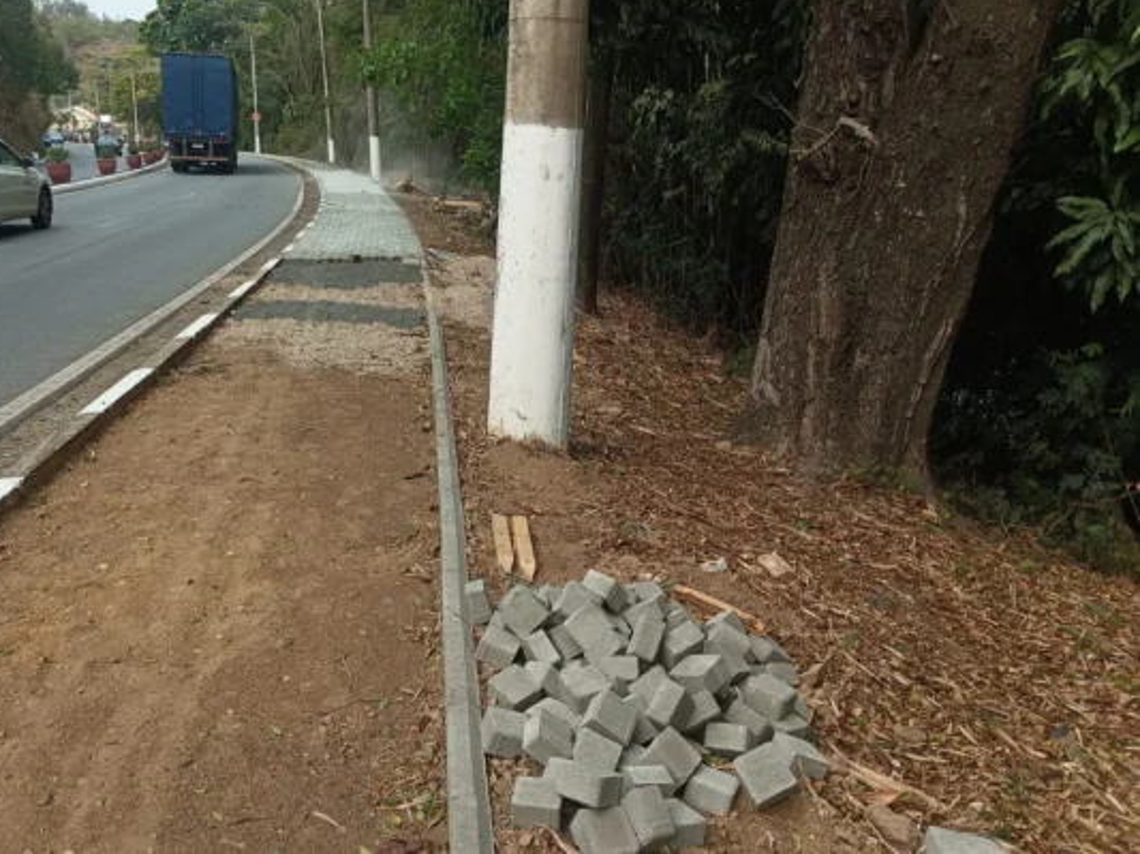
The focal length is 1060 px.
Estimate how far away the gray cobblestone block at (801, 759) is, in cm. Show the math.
Edge pixels: (776, 732), (824, 778)
Real size ≈ 18.7 cm
Apparent size = √((824 - 776)² + (778 - 732)²) = 66 px
Distance from the camera = focal length · real size / apparent size = 1060 · 18.7 / 66 = 300.3 cm
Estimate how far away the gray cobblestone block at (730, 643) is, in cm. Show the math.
Edge pixels: (707, 634), (749, 647)
Real size ≈ 14.3 cm
Apparent size = √((749 - 707)² + (647 - 634)²) = 44 px
Distance from the camera = focal length · real size / apparent size = 1060 · 14.3 / 44 = 344.5 cm
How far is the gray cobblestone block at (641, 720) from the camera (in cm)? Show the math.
Edge pixels: (635, 696), (643, 744)
Real size ≈ 14.0 cm
Apparent size = √((643 - 635)² + (744 - 696)²) = 49 px
Distance from the camera = focal length · real size / apparent size = 1060 · 14.0 / 49 = 302.9 cm
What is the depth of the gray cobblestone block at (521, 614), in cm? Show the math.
Edge pixels: (507, 592), (542, 628)
Real size ≈ 16.7 cm
Apparent size = √((542 - 507)² + (628 - 592)²) = 50 px
Distance from the camera = focal length · real size / apparent size = 1060 · 16.7 / 50 = 354.0 cm
